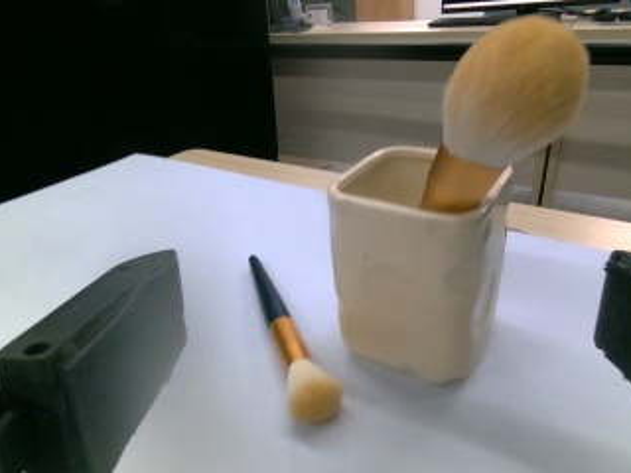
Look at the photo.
Query: Please estimate how far the spot at pixel (164,136) lies from the spot at pixel (239,239). (Unit: centimetres) Roughly is fine. Tell me briefly.
Result: Around 126 cm.
Query: Find the depth of the spot at pixel (551,450). (Unit: centimetres) Roughly is fine. Tell me briefly.
Result: Roughly 19 cm.
Query: Give me the depth of the spot at pixel (568,198). (Unit: centimetres) Roughly is fine. Tell me briefly.
Result: Its depth is about 136 cm.
Query: Order the spot at pixel (306,442) and the spot at pixel (164,136) by distance to the camera: which is closest? Tell me briefly.
Result: Should be the spot at pixel (306,442).
Query: Find the distance between the spot at pixel (32,131) and the camera. (Unit: centimetres) Roughly is fine. Tell me briefly.
Result: About 113 cm from the camera.
Query: Does the spot at pixel (239,239) sit beyond the 20 cm mark from the camera? Reply YES or NO.
Result: YES
Query: Kindly provide the distance between the spot at pixel (32,131) and the spot at pixel (306,442). (Unit: centimetres) Roughly is fine. Tell me briefly.
Result: Somewhere around 121 cm.
